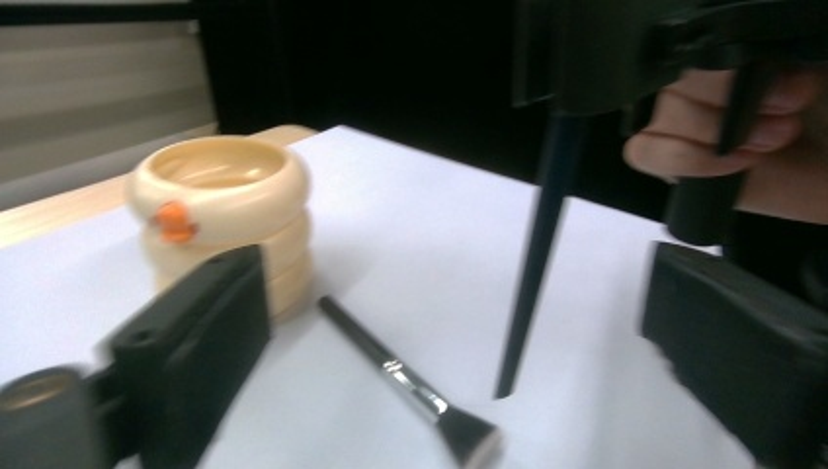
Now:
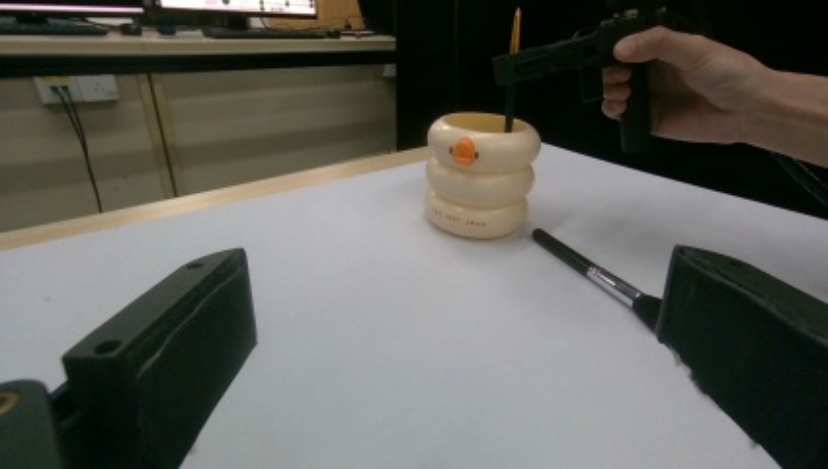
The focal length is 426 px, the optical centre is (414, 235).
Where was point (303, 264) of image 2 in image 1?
out of view
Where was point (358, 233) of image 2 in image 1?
[34, 352]
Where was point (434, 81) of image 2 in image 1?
[251, 41]
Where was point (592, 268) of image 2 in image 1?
[389, 363]
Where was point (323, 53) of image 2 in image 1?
[78, 5]
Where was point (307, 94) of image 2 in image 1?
[81, 58]
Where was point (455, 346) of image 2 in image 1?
out of view
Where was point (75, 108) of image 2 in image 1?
out of view
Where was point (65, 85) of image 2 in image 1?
out of view
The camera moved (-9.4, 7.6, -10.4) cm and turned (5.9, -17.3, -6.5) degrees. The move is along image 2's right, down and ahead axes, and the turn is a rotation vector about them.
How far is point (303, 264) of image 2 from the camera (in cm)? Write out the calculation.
Match in image 1: out of view, so can't triangulate
Depth by eye ≈ 34.2 cm
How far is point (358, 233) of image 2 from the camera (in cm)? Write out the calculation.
Match in image 1: (34, 352)
Lens distortion: small
With the camera's turn undone = (34, 352) rotated by (-5.9, 17.3, 6.5) degrees = (204, 343)
Shift in x = 204 − 358 = -154 px
Pixels from centre = 204 − 414 = -210 px
Depth = (focal length × move right − pixels from centre × move ahead) ÷ shift = (426 × (-9.4) − (-210) × (-10.4)) ÷ (-154) = (-4004.4 − 2184) ÷ (-154) = -6188.4 ÷ (-154) = 40.2 cm
